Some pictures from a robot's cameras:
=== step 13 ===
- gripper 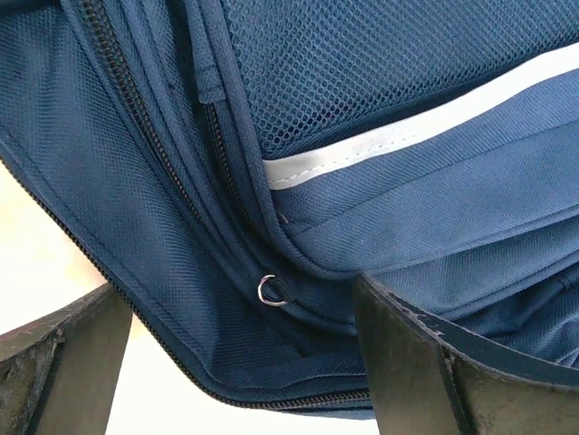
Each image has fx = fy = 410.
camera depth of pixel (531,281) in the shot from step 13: 17.3 cm
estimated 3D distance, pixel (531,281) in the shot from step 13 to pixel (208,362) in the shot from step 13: 13.3 cm
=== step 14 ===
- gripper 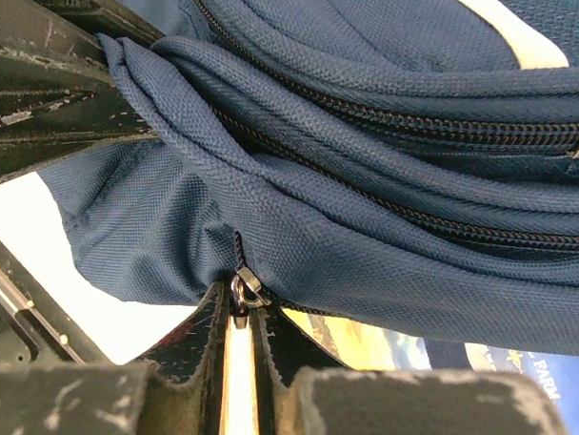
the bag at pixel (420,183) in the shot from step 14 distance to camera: 11.7 cm
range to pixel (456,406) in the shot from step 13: 7.2 cm
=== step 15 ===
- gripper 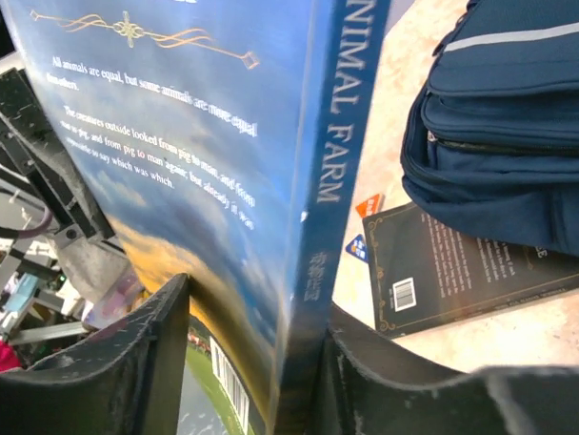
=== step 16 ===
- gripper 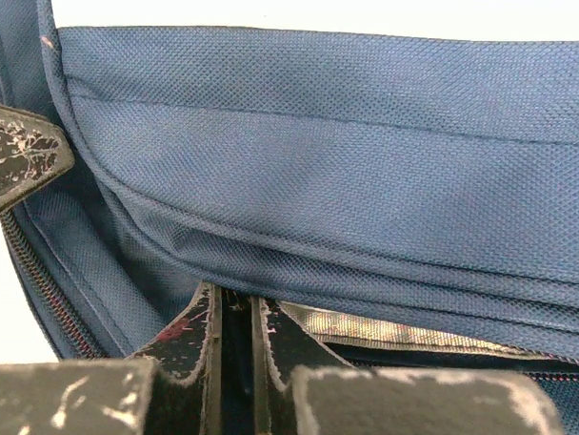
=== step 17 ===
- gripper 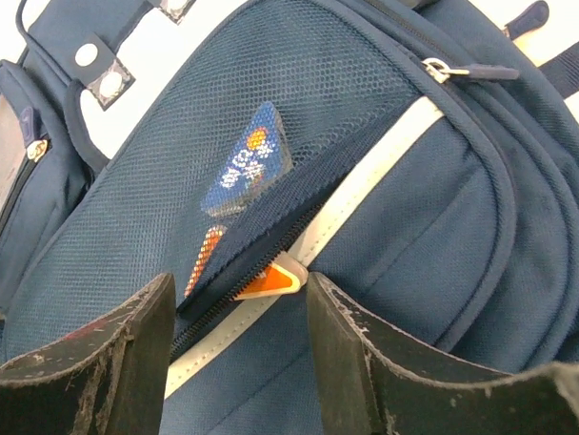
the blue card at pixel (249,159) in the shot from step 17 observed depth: 15.7 cm
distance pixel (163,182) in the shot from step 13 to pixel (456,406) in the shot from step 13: 8.3 cm
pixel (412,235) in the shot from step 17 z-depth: 13.2 cm
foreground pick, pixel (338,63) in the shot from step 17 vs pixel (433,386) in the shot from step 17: pixel (433,386) in the shot from step 17
